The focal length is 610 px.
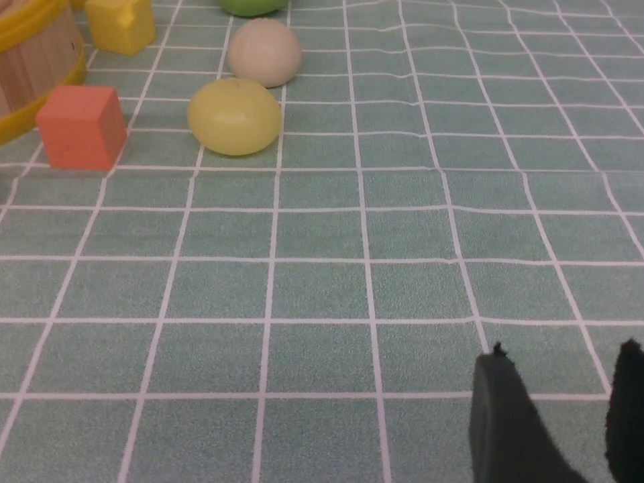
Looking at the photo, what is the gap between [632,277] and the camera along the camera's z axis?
0.300 meters

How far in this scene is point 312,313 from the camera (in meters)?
0.282

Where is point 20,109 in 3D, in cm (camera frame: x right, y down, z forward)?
(-18.6, -8.2, 38.0)

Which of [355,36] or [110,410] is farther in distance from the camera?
[355,36]

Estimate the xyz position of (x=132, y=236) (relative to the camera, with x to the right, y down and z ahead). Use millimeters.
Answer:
(-99, -3, 319)

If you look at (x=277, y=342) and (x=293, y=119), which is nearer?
(x=277, y=342)

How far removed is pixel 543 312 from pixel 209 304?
0.156 meters

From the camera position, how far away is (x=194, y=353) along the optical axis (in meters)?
0.265

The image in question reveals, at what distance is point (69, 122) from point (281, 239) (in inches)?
5.33

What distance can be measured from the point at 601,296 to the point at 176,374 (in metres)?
0.199

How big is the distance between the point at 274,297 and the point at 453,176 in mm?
140

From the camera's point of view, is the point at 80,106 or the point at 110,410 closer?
the point at 110,410

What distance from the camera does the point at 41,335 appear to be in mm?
271

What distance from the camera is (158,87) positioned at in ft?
1.427

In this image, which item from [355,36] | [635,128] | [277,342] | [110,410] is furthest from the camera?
[355,36]

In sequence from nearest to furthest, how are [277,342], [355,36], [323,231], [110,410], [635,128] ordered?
[110,410]
[277,342]
[323,231]
[635,128]
[355,36]

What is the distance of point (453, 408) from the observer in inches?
9.63

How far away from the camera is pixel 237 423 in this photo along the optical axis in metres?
0.239

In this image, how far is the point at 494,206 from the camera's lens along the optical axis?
34.0 cm

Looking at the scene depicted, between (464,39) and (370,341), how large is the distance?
323 mm

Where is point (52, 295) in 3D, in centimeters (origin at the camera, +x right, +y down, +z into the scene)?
(-12.7, 2.6, 28.8)

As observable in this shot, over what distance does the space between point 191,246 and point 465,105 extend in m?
0.220

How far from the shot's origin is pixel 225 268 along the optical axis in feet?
0.992
